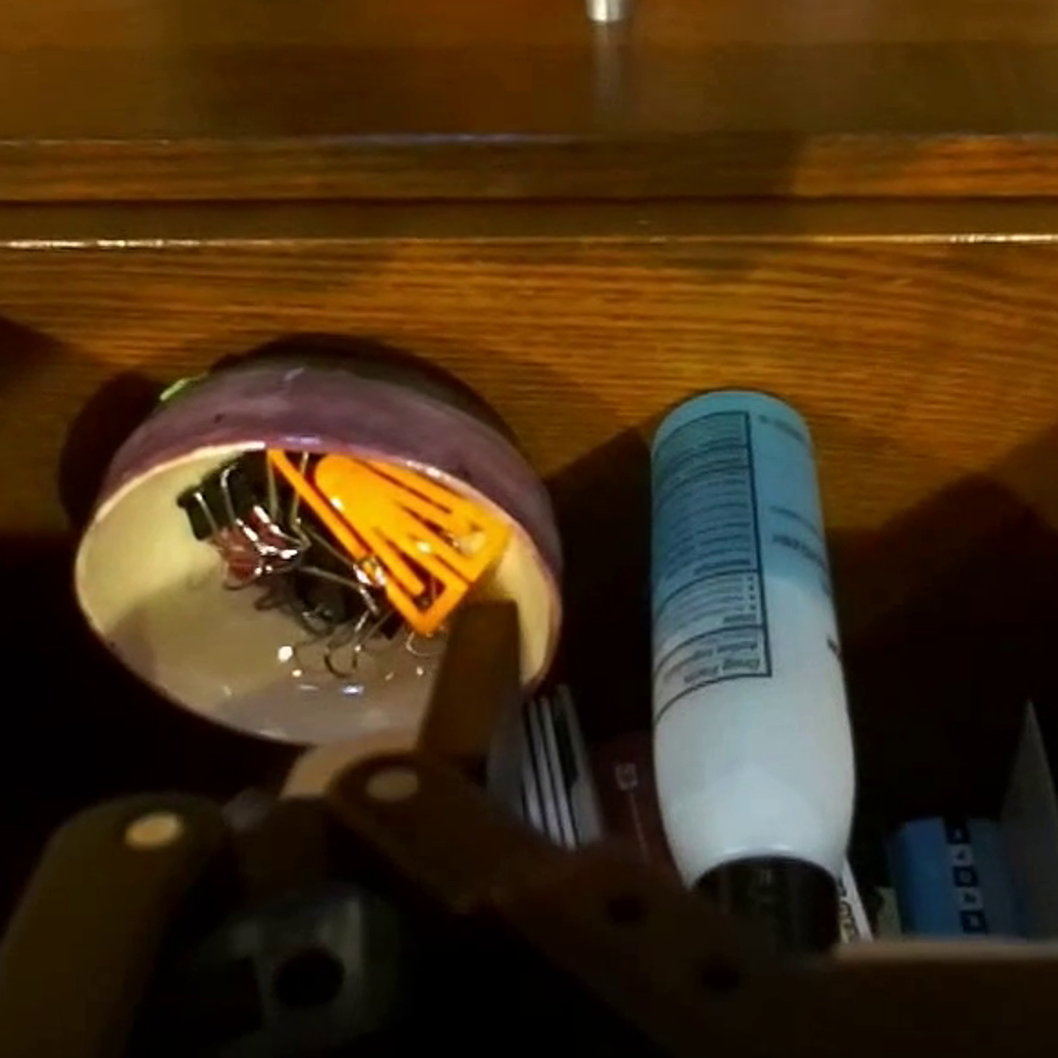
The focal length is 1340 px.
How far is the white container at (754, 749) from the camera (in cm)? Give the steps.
Real size ≈ 3.8 cm
Edges: (655, 671), (842, 669)
Size in the image = √((842 - 655)² + (671 - 669)²) = 187 px
Depth = focal length · real size / size in the image = 1340 · 3.8 / 187 = 27.2 cm
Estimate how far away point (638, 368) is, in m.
0.316
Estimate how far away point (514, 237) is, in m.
0.289
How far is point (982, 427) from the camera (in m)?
0.330
